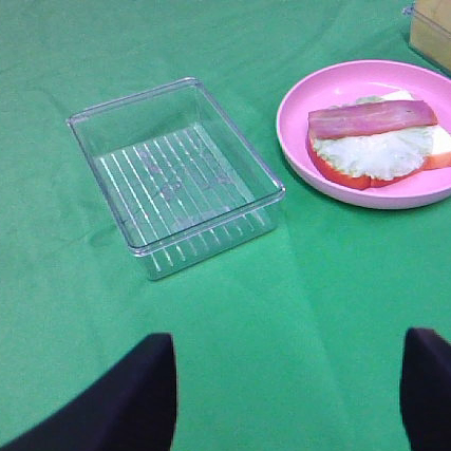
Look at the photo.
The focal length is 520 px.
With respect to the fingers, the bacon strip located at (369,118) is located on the right.
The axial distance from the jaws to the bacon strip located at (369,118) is 41.9 centimetres.
